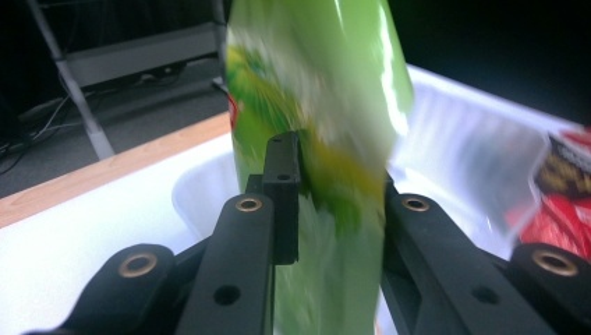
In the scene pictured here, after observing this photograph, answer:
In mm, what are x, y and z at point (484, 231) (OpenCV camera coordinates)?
(164, 55, 261)

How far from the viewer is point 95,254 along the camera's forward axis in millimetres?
239

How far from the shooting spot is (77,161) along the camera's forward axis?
1.324 m

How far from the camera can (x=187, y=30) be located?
1.565 meters

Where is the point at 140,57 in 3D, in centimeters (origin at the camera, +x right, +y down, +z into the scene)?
(-76.0, -53.7, 147.0)

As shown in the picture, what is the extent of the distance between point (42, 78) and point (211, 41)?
2.896 ft

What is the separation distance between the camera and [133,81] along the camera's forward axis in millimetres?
1859

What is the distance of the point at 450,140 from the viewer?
10.60 inches

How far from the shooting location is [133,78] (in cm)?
184.4

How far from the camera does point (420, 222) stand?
0.070 m

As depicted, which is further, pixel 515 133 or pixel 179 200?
pixel 179 200

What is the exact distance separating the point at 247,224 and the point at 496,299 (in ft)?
0.164

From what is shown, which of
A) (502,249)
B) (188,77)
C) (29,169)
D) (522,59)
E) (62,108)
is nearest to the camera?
(502,249)

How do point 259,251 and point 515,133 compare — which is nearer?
point 259,251

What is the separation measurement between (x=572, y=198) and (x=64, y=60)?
1600 millimetres

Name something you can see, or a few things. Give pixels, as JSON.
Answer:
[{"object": "pouch", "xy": [328, 140]}]

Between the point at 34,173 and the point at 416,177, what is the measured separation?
5.058ft

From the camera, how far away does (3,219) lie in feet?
0.929
